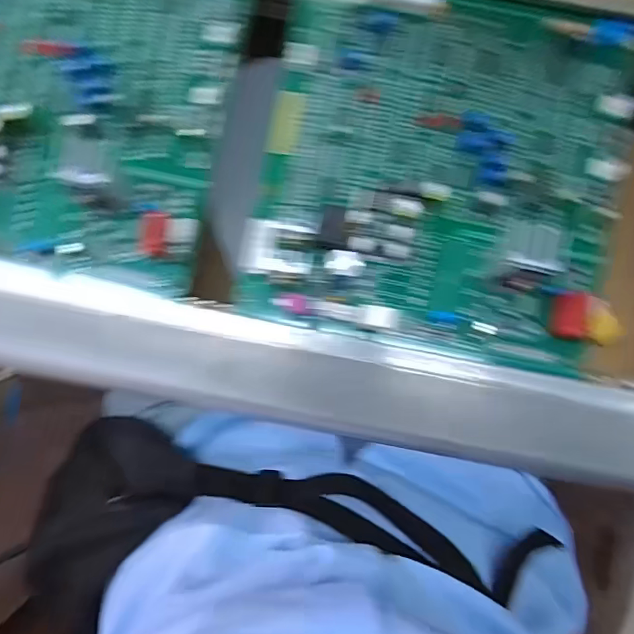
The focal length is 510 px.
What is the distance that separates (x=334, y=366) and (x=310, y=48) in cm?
22.6

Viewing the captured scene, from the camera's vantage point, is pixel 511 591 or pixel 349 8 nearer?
pixel 349 8

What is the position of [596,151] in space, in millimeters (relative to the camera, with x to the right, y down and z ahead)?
(143, -85, 272)

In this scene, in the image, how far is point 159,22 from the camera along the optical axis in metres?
0.272

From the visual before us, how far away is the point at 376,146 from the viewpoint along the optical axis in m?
0.270

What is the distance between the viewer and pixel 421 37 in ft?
0.905

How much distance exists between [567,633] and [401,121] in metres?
0.367

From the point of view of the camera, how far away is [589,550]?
0.550 m

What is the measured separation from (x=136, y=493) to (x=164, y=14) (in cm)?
29.7

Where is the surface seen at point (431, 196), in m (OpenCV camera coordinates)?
(0.054, -0.056, 0.245)

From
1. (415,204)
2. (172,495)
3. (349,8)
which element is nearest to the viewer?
(415,204)

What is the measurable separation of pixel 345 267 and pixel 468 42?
5.78 inches

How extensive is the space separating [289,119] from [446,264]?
111 millimetres

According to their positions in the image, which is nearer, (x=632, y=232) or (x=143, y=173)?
(x=143, y=173)

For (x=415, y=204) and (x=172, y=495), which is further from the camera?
(x=172, y=495)

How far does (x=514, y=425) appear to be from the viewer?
0.370 meters

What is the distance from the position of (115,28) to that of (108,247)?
0.117 m

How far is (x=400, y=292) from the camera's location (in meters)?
0.263

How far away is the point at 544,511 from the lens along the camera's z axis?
378 mm

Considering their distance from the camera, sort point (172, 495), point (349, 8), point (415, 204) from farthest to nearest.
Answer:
point (172, 495) → point (349, 8) → point (415, 204)

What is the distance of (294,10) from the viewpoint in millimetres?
271

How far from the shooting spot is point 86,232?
0.260 meters

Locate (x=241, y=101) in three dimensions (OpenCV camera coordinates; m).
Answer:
(-0.040, -0.113, 0.270)
